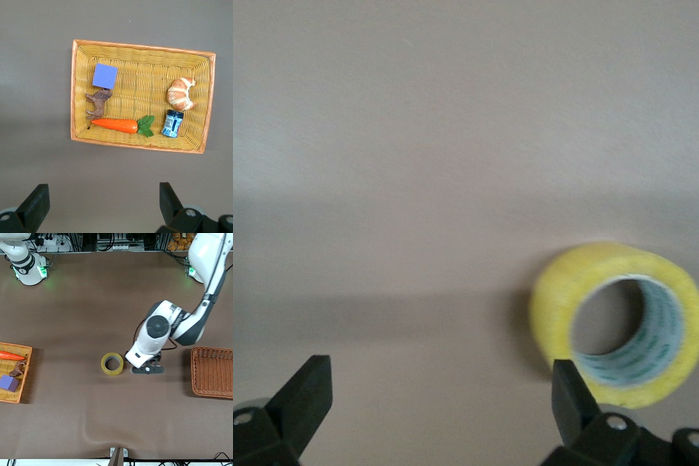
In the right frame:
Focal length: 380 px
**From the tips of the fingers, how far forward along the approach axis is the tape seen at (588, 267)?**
Around 3.1 in.

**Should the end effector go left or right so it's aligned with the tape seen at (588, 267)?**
Right.

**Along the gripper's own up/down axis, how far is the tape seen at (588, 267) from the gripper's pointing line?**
1.4 in up.

